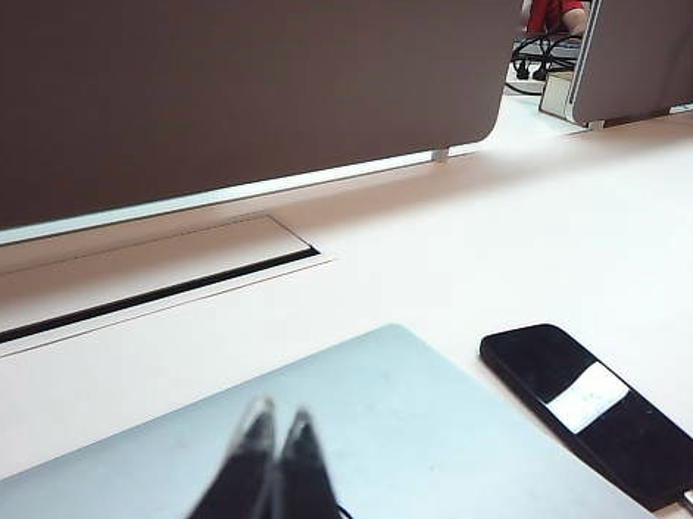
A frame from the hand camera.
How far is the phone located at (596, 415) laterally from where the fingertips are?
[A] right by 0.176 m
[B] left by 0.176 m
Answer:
[A] right by 0.176 m
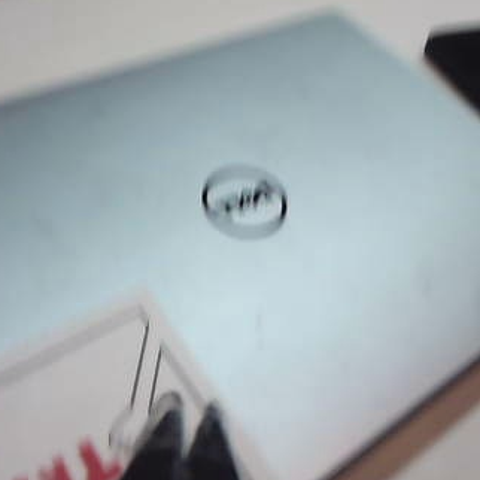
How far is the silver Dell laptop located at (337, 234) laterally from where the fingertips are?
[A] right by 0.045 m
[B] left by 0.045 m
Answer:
[A] right by 0.045 m
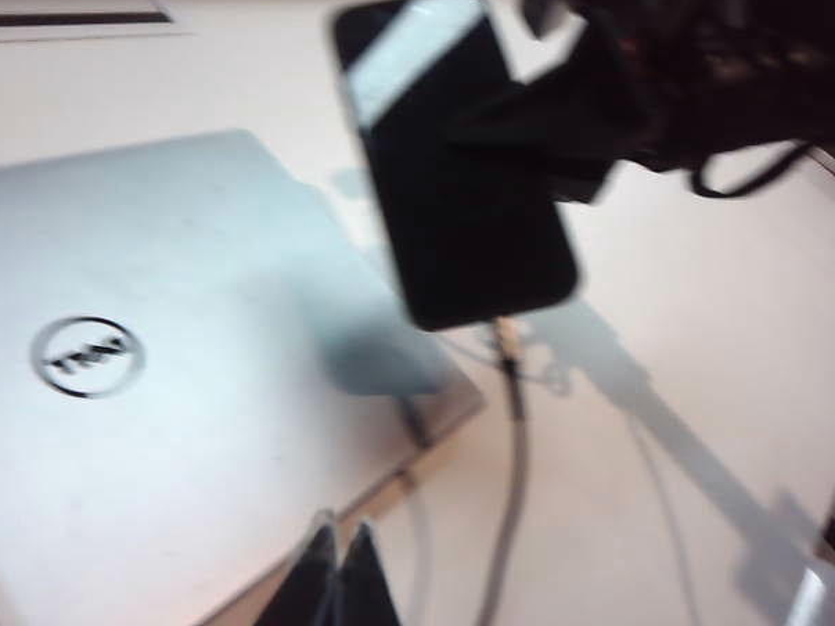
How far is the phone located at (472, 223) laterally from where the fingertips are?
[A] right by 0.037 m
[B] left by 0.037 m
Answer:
[A] right by 0.037 m
